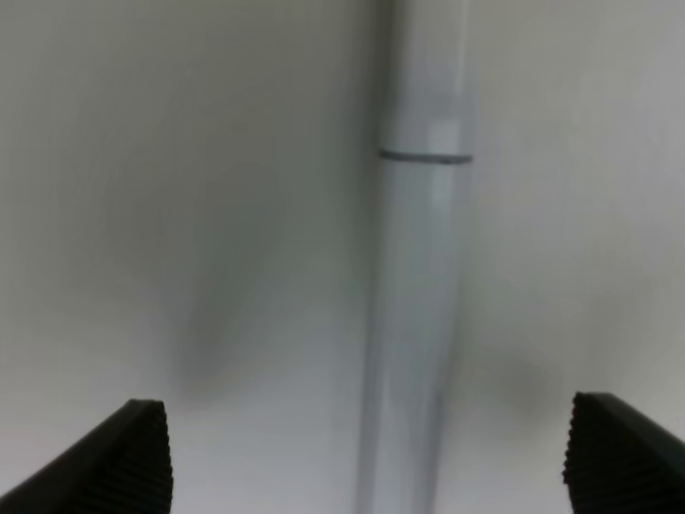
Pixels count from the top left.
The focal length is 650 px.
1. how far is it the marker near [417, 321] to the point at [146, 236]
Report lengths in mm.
Approximately 52 millimeters
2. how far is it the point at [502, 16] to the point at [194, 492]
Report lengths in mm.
Approximately 108 millimeters
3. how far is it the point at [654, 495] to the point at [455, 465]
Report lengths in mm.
Approximately 45 millimeters
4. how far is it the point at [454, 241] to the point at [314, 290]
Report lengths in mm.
Approximately 27 millimeters
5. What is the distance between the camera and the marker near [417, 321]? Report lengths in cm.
Approximately 12.2 centimeters
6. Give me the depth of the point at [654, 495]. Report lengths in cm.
Approximately 9.3 centimeters
